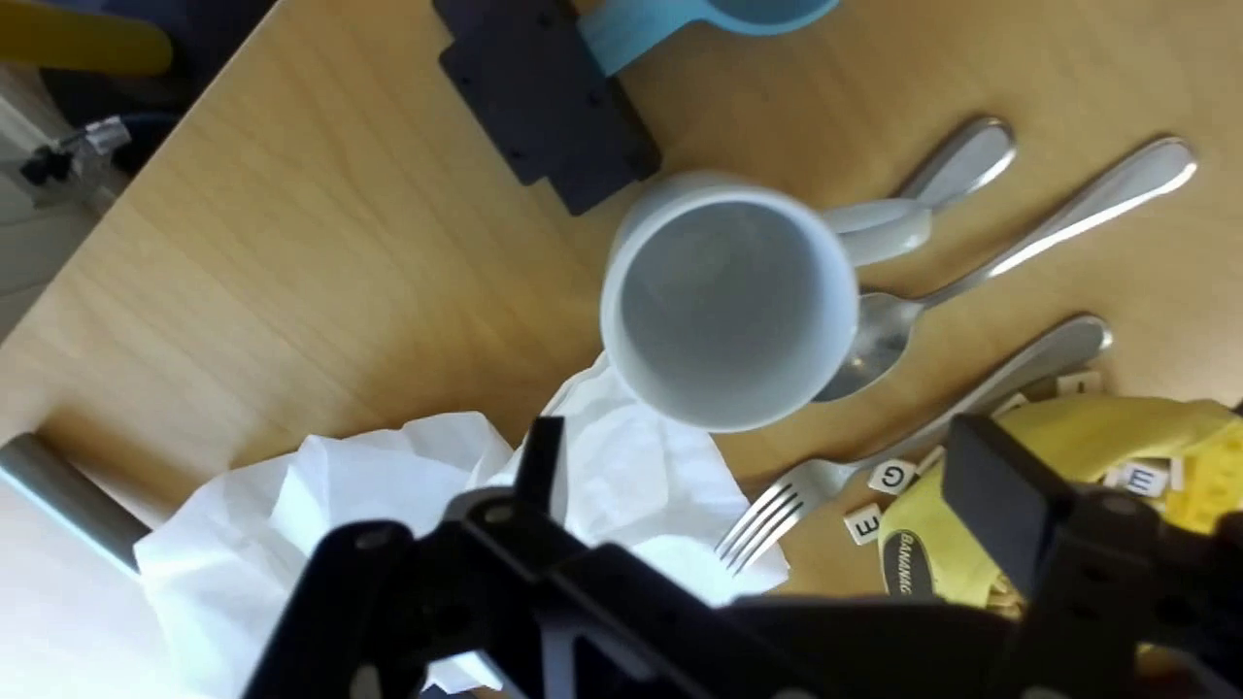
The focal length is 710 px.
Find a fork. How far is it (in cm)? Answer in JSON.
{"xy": [1076, 341], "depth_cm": 33.1}
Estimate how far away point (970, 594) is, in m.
0.330
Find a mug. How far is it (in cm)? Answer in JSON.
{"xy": [731, 284], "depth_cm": 31.2}
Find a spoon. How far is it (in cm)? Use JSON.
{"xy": [1154, 171], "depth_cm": 30.5}
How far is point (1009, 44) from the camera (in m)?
0.290
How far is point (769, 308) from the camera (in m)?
0.292
